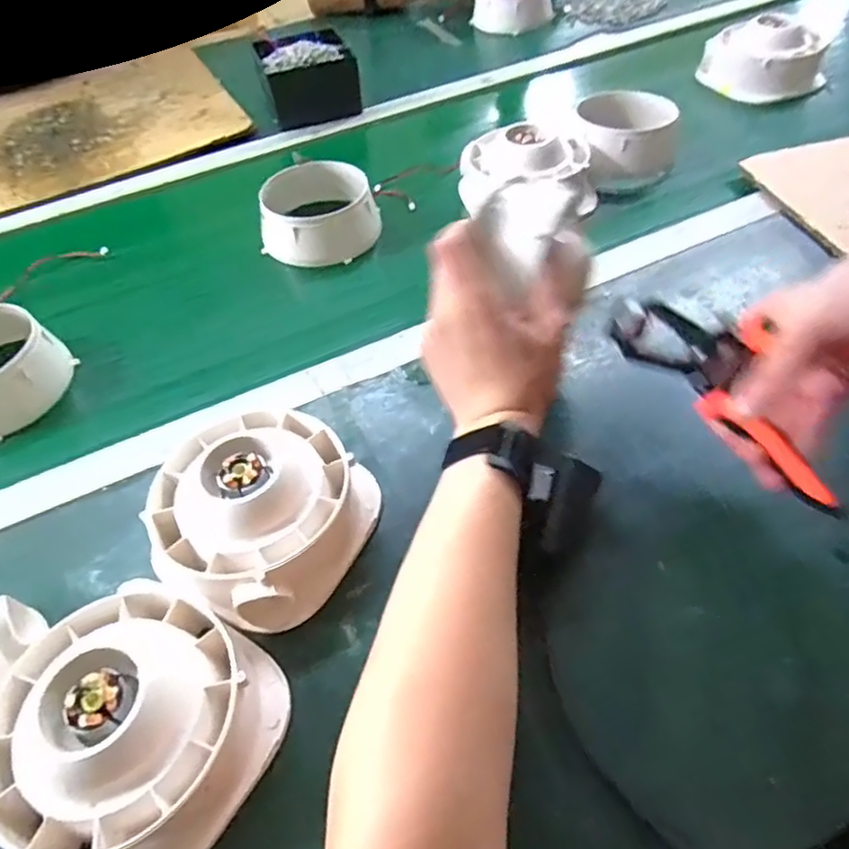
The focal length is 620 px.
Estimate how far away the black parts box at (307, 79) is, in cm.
82.8
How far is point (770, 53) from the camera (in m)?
0.762
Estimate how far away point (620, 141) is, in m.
0.675
